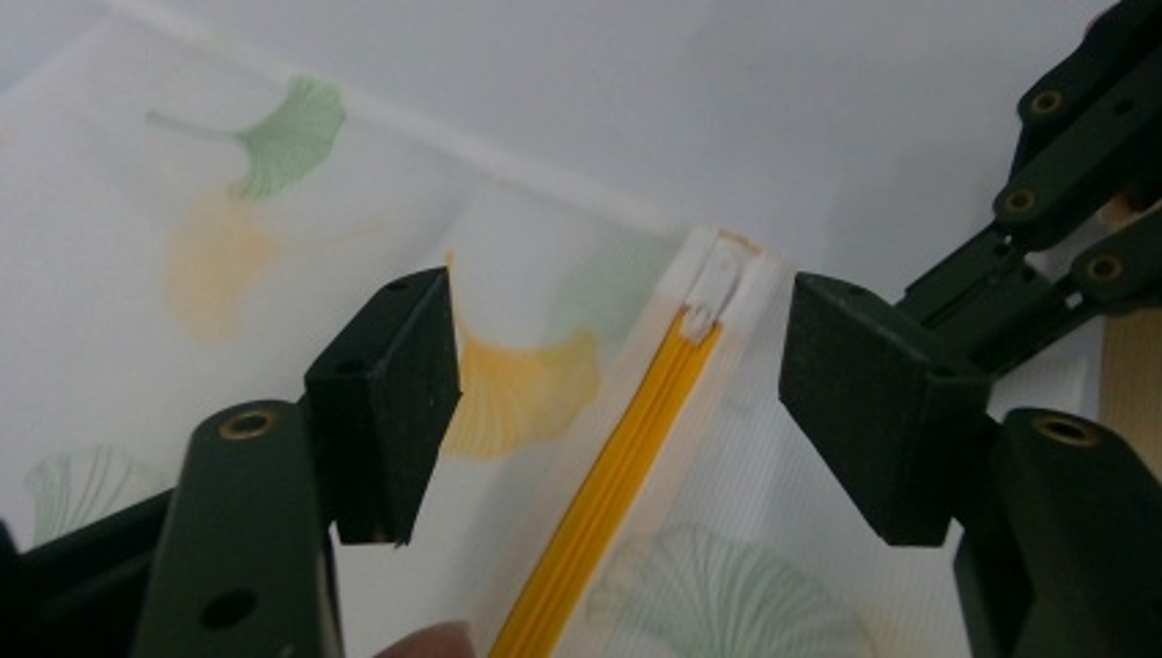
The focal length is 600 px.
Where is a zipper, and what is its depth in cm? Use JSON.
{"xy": [538, 615], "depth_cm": 12.1}
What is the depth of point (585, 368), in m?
0.15
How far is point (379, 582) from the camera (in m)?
0.12
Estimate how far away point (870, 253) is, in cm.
17.3
